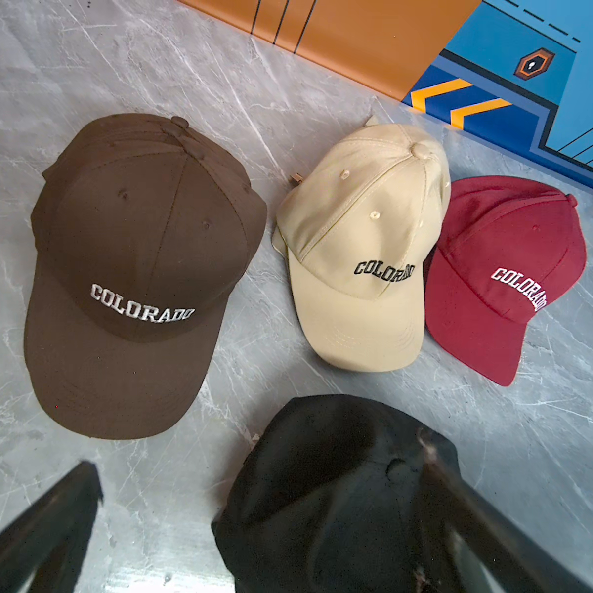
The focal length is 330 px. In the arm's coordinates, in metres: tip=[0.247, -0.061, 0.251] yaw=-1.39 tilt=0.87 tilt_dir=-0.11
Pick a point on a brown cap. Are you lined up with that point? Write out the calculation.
Brown cap: at (148, 215)
Where the gripper would land if lowered straight down: (180, 439)
Error right in the picture ≈ -0.044 m
Error up in the picture ≈ 0.138 m
Picture right, in the arm's axes = (cos(yaw), sin(yaw)) = (cos(-1.39), sin(-1.39)) = (0.180, -0.984)
Picture up, in the arm's axes = (-sin(yaw), cos(yaw)) = (0.984, 0.180)
Move = error right × picture right + error up × picture up = -0.044 × (0.180, -0.984) + 0.138 × (0.984, 0.180) = (0.128, 0.068) m
New position = tip + move = (0.247, -0.061) + (0.128, 0.068) = (0.375, 0.007) m
Length of the move = √(0.128² + 0.068²) = 0.145 m
Lined up (within 0.02 m)? 0.145 ≥ 0.02, so no
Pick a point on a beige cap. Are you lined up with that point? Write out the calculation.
Beige cap: at (356, 233)
Where the gripper would land if lowered straight down: (180, 439)
Error right in the picture ≈ 0.146 m
Error up in the picture ≈ 0.177 m
Picture right, in the arm's axes = (cos(yaw), sin(yaw)) = (cos(-1.39), sin(-1.39)) = (0.180, -0.984)
Picture up, in the arm's axes = (-sin(yaw), cos(yaw)) = (0.984, 0.180)
Move = error right × picture right + error up × picture up = 0.146 × (0.180, -0.984) + 0.177 × (0.984, 0.180) = (0.200, -0.112) m
New position = tip + move = (0.247, -0.061) + (0.200, -0.112) = (0.447, -0.173) m
Length of the move = √(0.200² + (-0.112)²) = 0.229 m
Lined up (within 0.02 m)? 0.229 ≥ 0.02, so no
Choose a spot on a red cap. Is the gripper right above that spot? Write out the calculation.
Red cap: at (507, 262)
Where the gripper would land if lowered straight down: (180, 439)
Error right in the picture ≈ 0.354 m
Error up in the picture ≈ 0.176 m
Picture right, in the arm's axes = (cos(yaw), sin(yaw)) = (cos(-1.39), sin(-1.39)) = (0.180, -0.984)
Picture up, in the arm's axes = (-sin(yaw), cos(yaw)) = (0.984, 0.180)
Move = error right × picture right + error up × picture up = 0.354 × (0.180, -0.984) + 0.176 × (0.984, 0.180) = (0.237, -0.317) m
New position = tip + move = (0.247, -0.061) + (0.237, -0.317) = (0.484, -0.378) m
Length of the move = √(0.237² + (-0.317)²) = 0.396 m
Lined up (within 0.02 m)? 0.396 ≥ 0.02, so no
